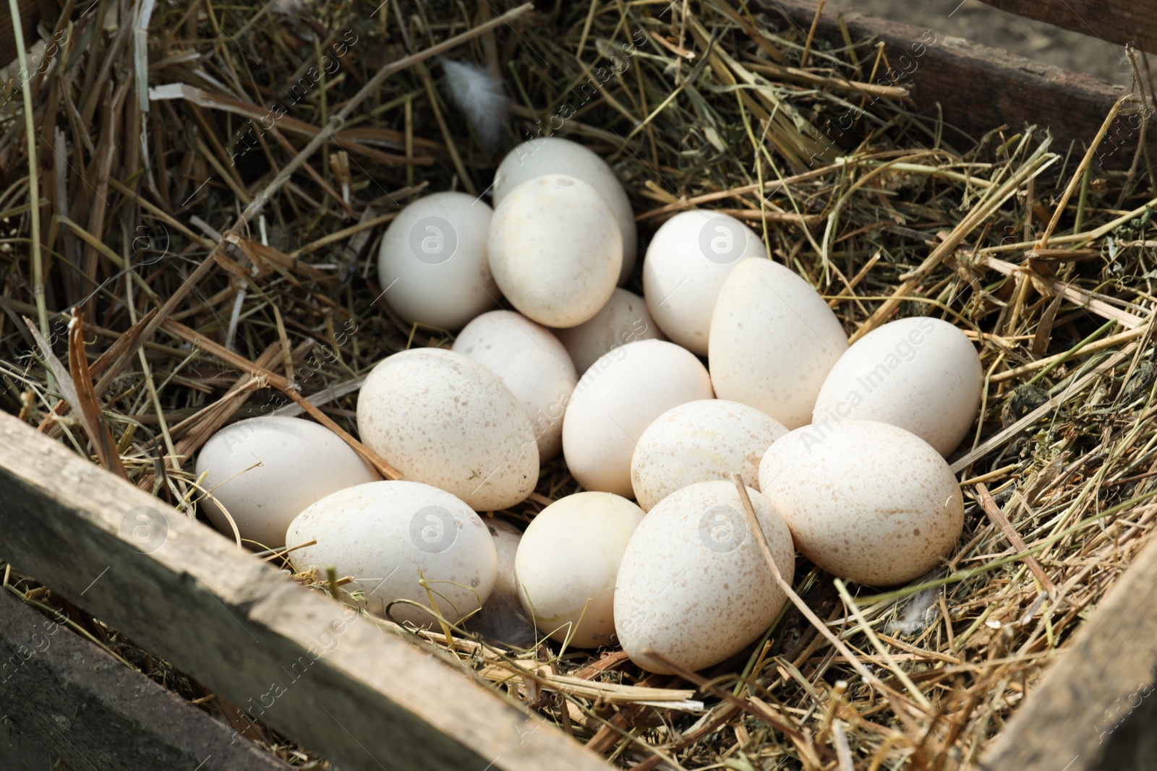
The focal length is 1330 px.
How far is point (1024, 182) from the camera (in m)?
0.442
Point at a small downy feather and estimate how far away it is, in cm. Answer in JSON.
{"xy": [478, 100], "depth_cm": 51.1}
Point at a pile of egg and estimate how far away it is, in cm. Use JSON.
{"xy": [613, 428], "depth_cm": 43.2}
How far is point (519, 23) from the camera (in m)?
0.519
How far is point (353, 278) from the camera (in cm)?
50.3
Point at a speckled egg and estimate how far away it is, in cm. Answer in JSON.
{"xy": [400, 548], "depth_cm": 39.0}
